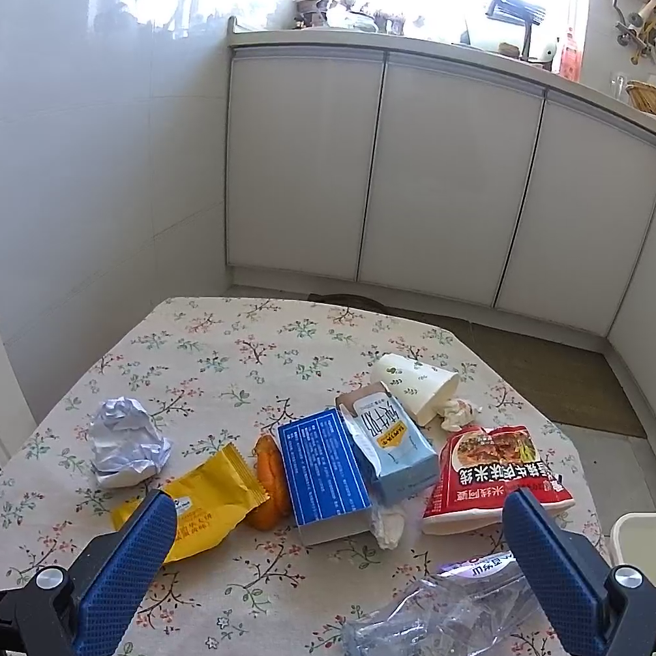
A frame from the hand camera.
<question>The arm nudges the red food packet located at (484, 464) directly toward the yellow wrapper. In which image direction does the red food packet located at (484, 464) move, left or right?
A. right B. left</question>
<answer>B</answer>
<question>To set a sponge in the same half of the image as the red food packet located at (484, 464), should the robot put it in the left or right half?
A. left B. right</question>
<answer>B</answer>
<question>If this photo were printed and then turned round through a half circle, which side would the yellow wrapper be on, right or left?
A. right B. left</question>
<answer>A</answer>
